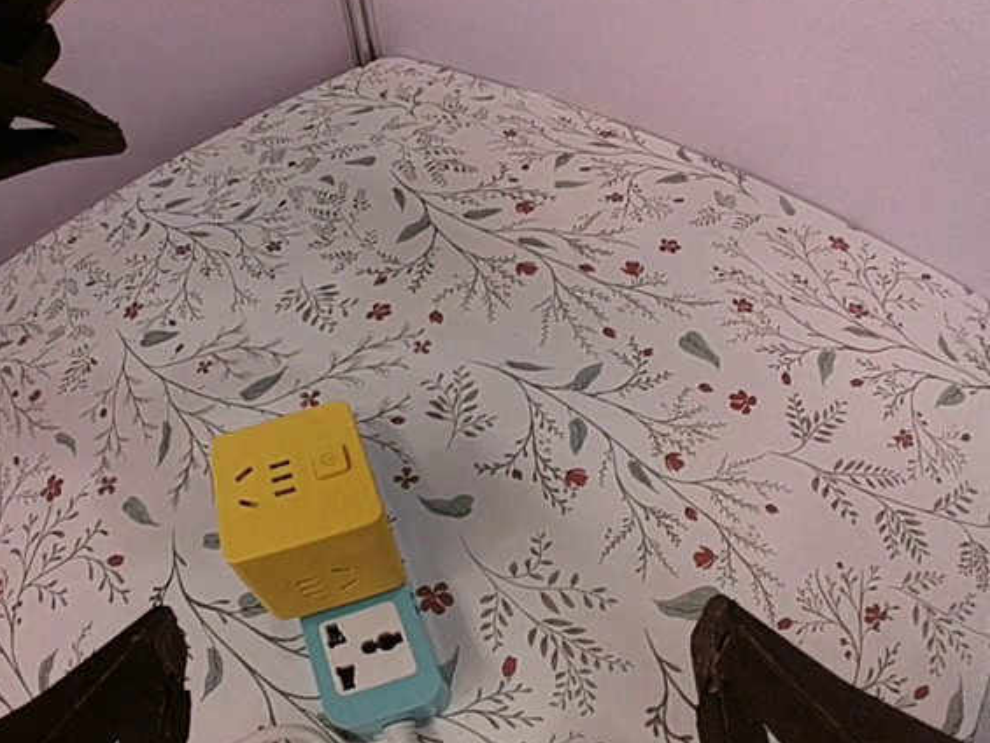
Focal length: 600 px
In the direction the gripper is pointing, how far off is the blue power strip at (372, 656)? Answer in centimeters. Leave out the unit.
8.0

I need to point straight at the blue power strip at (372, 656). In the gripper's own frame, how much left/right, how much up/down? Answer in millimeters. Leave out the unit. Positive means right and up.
[-25, -120]

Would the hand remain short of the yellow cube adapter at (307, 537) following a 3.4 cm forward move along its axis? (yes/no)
yes

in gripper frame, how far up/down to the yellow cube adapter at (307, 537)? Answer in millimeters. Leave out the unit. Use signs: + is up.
-55

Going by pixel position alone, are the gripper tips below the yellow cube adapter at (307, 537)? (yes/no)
yes

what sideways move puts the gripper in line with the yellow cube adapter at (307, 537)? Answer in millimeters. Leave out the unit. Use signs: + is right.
-43

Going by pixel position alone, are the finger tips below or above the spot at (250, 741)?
above

